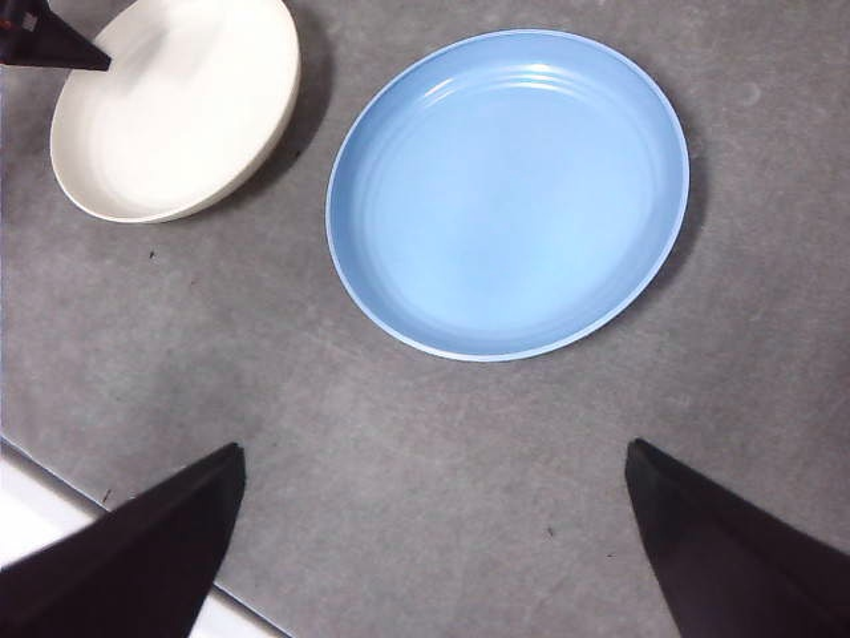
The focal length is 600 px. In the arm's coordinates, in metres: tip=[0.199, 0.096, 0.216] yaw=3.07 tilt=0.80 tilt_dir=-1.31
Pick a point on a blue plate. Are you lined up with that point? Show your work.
Blue plate: at (509, 193)
Going straight down, the gripper lands at: (558, 515)
Offset right in the image ≈ -0.015 m
Offset up in the image ≈ 0.179 m
Image right, in the arm's axes = (cos(yaw), sin(yaw)) = (cos(3.07), sin(3.07)) = (-0.997, 0.072)
Image up, in the arm's axes = (-sin(yaw), cos(yaw)) = (-0.072, -0.997)
Move = offset right × image right + offset up × image up = -0.015 × (-0.997, 0.072) + 0.179 × (-0.072, -0.997) = (0.002, -0.180) m
Target = tip + move = (0.199, 0.096) + (0.002, -0.180) = (0.201, -0.084) m
Distance to move = √(0.002² + (-0.180)²) = 0.180 m
Lined up (within 0.02 m)? 0.180 ≥ 0.02, so no
